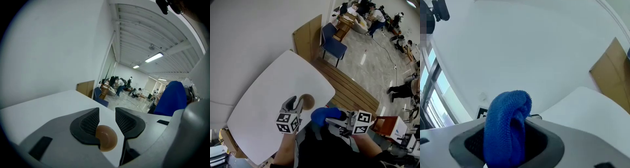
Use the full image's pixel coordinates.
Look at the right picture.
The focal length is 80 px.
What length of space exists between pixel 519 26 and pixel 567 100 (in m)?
0.822

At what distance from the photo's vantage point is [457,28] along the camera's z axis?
0.781 meters

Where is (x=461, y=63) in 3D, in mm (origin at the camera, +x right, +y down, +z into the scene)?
(-831, -263, 860)

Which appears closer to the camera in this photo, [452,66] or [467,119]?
[452,66]

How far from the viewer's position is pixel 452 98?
1.344 m

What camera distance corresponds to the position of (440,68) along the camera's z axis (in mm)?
1261

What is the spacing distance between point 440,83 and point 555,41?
2.425 m

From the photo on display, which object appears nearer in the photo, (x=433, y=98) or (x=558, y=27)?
(x=558, y=27)

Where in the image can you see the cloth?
[506, 130]

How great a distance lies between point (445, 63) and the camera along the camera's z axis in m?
0.883

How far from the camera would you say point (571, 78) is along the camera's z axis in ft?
2.596

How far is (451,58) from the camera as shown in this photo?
86.2 cm

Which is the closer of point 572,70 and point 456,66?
point 572,70

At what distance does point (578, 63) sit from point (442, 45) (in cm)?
192.4

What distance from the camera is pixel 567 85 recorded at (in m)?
0.806

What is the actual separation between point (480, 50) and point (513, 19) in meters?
0.527

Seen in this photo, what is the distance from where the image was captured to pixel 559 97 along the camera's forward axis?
831 millimetres

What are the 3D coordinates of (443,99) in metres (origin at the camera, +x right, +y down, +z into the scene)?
(-1.889, 0.423, 1.359)
